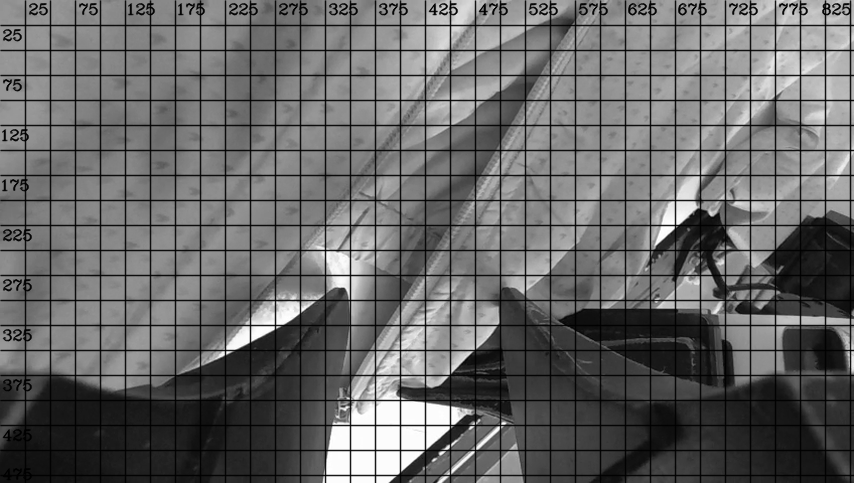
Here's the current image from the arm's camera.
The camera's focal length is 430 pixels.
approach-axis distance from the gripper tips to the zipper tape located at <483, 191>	24 mm
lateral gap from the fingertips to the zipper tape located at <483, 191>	Right: 20 mm
